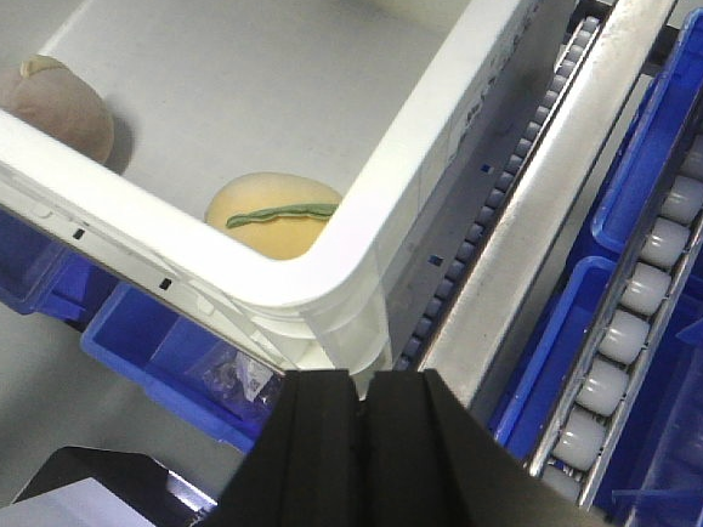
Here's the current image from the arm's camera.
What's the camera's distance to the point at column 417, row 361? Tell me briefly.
Approximately 33.9 centimetres.
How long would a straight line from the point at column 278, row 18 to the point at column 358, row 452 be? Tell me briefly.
I get 42.8 centimetres.
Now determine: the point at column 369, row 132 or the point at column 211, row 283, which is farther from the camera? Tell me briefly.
The point at column 369, row 132 lies farther out.
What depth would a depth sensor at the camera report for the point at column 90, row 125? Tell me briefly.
38.9 centimetres or so.
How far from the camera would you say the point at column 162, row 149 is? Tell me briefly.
42.8 centimetres, roughly.
